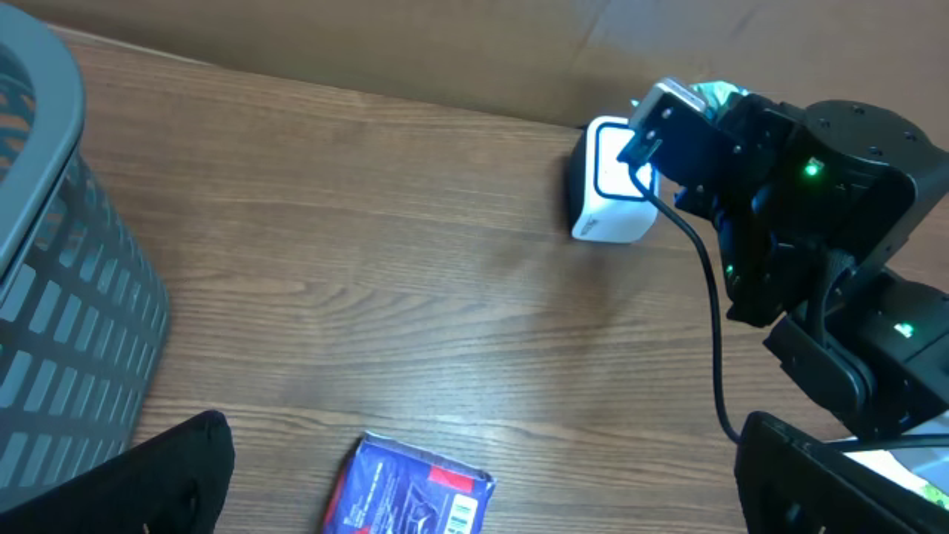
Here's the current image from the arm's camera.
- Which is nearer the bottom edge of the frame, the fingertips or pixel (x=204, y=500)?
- Pixel (x=204, y=500)
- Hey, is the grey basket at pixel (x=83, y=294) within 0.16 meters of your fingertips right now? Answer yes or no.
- No
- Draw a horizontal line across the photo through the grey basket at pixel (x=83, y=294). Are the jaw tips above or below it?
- Below
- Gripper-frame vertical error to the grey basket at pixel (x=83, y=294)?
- 0.067 meters down
